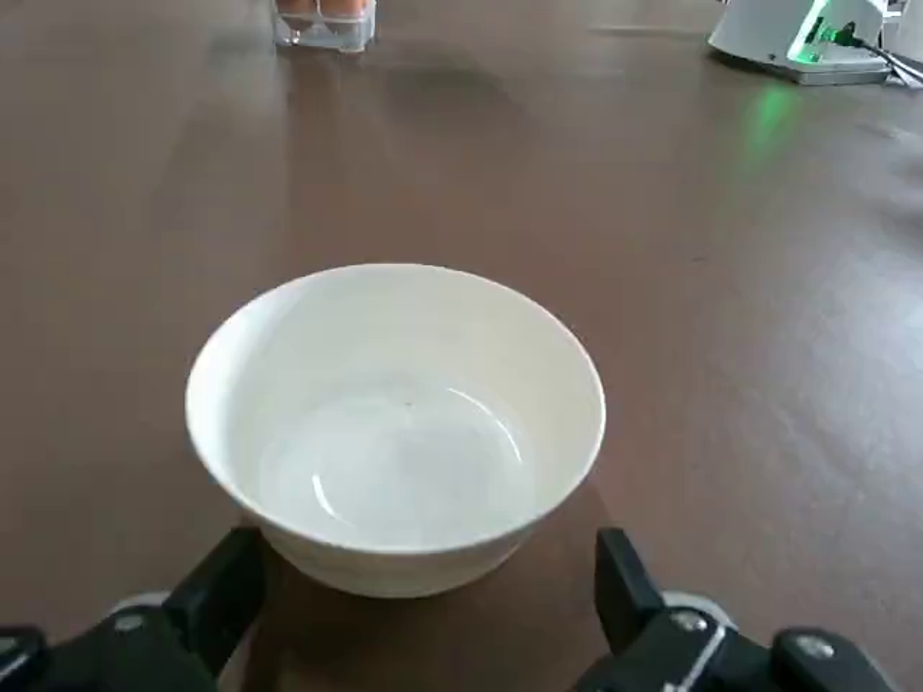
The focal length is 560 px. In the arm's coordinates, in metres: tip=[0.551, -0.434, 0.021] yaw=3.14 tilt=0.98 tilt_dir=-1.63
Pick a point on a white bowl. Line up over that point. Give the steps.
White bowl: pixel (398, 414)
Where the gripper would land: (431, 574)
Gap right in the picture ≈ -0.016 m
Gap up in the picture ≈ 0.059 m
Picture right, in the arm's axes = (cos(yaw), sin(yaw)) = (cos(3.14), sin(3.14)) = (-1.000, 0.002)
Picture up, in the arm's axes = (-sin(yaw), cos(yaw)) = (-0.002, -1.000)
Move = gap right × picture right + gap up × picture up = -0.016 × (-1.000, 0.002) + 0.059 × (-0.002, -1.000) = (0.016, -0.059) m
Target = tip + move = (0.551, -0.434) + (0.016, -0.059) = (0.567, -0.493) m
Distance to move = √(0.016² + (-0.059)²) = 0.061 m
Already lined up (within 0.02 m)? 0.061 ≥ 0.02, so no
